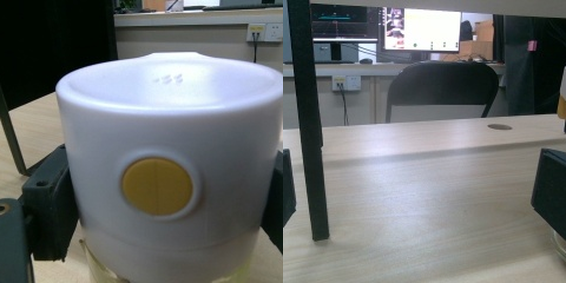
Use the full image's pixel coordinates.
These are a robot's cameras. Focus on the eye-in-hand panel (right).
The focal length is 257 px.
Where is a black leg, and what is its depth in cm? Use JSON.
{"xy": [309, 118], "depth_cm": 16.8}
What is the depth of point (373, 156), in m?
0.374
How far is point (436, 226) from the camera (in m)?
0.217
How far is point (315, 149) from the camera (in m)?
0.174
